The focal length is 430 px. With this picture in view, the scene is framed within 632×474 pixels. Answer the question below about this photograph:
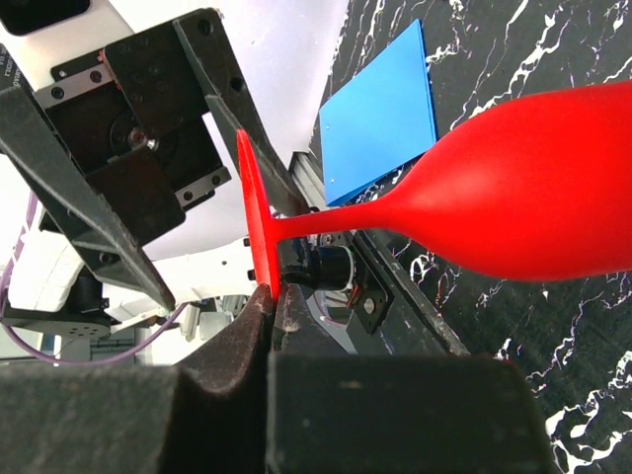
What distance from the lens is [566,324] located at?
324 millimetres

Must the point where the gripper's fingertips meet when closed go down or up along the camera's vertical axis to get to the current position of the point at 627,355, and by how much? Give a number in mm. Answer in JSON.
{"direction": "down", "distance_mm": 58}

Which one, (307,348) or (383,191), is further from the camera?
(383,191)

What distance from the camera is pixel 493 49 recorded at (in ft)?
1.31

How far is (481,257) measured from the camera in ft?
0.52

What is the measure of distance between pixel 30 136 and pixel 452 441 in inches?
8.35

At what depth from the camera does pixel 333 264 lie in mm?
570

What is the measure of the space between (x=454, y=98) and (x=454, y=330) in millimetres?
235

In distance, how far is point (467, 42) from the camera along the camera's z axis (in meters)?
0.43

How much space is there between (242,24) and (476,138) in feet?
1.96

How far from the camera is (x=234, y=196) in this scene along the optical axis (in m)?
0.82

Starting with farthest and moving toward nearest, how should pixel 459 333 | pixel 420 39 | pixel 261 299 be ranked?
pixel 420 39 > pixel 459 333 > pixel 261 299

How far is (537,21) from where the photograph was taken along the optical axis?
359mm

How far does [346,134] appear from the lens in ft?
2.01

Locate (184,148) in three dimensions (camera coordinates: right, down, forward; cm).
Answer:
(-7.6, -5.1, 24.3)

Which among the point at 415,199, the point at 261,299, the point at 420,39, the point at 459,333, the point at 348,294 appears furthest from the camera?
the point at 348,294

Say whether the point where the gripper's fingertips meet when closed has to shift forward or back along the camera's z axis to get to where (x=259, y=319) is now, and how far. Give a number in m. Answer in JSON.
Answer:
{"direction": "back", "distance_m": 0.043}

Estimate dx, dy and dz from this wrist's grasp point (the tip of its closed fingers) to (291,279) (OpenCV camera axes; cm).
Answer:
(-1.7, 3.5, 38.8)

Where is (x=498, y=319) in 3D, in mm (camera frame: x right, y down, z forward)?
(160, 73, 381)

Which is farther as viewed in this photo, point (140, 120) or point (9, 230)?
point (9, 230)

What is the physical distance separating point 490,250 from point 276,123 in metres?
0.66

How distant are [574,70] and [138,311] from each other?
0.52 metres

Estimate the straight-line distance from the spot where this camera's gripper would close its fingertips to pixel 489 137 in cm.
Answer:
9.2

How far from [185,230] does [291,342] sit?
0.78 meters

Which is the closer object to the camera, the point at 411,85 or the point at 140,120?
the point at 140,120

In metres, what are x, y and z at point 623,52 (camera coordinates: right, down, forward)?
(0.209, -0.125, 0.297)

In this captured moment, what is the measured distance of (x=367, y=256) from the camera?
57.7cm
